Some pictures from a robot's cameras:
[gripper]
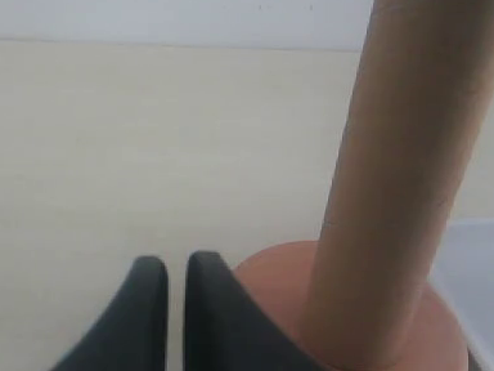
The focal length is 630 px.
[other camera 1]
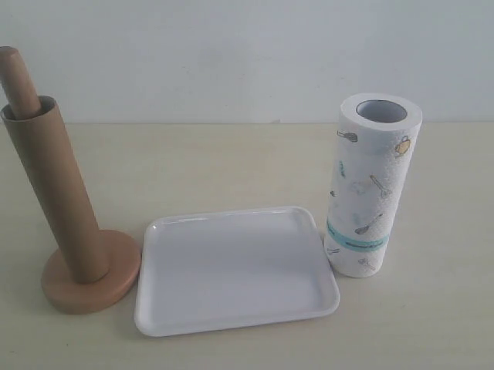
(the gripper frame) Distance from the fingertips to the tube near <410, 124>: 149 millimeters.
